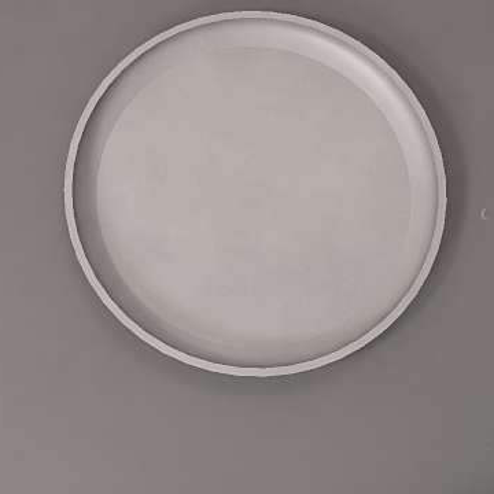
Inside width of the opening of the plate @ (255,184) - 13.8 centimeters
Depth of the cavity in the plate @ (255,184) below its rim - 0.8 centimeters
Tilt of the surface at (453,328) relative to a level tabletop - 0°
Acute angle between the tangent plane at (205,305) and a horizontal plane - 0°
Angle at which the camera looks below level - 76°
